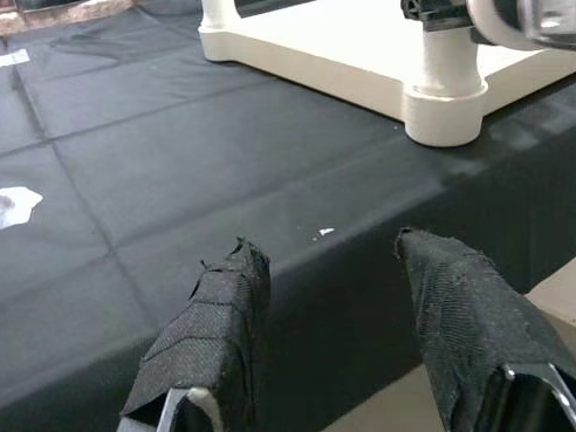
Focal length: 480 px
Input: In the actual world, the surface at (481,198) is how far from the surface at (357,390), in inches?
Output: 5.3 in
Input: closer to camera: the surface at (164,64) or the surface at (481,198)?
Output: the surface at (481,198)
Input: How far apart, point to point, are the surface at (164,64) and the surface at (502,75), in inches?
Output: 15.8 in
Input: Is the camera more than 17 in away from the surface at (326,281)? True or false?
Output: false
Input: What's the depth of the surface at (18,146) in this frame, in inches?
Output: 16.5 in
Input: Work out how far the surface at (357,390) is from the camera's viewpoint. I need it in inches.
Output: 10.7 in
